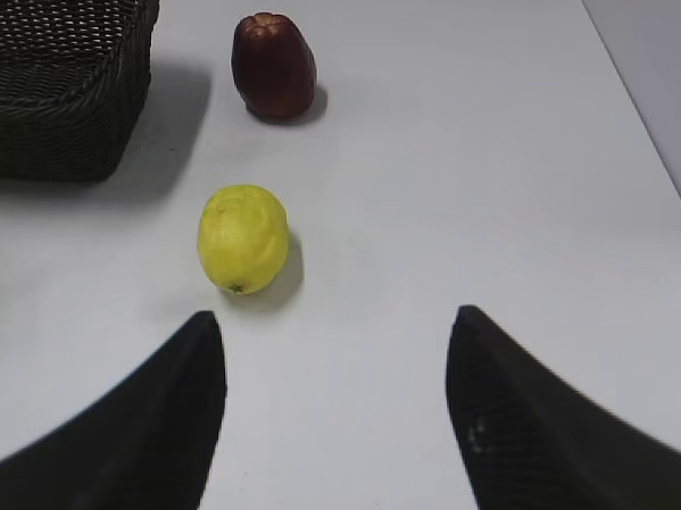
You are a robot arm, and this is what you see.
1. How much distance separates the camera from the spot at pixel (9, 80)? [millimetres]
505 millimetres.
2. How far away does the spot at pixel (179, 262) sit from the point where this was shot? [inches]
15.7 inches.
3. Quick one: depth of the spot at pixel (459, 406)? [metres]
0.113 metres.
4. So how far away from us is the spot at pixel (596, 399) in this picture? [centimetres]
32.8 centimetres.
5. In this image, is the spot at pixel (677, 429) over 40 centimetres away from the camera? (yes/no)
No.
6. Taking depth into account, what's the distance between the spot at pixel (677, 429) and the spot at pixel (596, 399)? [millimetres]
44 millimetres.
